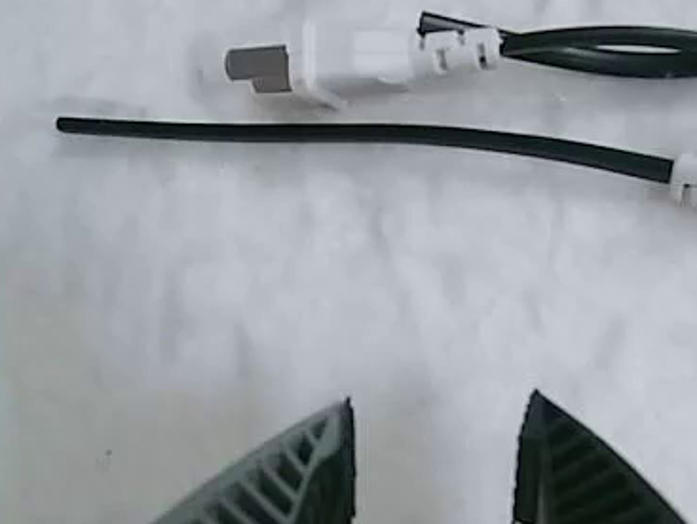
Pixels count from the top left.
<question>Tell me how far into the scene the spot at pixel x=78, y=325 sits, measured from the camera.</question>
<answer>approx. 18.0 cm</answer>
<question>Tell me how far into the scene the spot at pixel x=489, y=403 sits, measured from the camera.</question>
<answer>approx. 15.3 cm</answer>
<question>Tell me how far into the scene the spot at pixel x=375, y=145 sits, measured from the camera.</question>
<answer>approx. 17.5 cm</answer>
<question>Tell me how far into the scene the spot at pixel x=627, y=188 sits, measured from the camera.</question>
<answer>approx. 15.8 cm</answer>
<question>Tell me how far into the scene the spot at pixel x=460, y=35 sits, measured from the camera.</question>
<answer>approx. 16.8 cm</answer>
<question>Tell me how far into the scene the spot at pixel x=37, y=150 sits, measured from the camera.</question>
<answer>approx. 19.7 cm</answer>
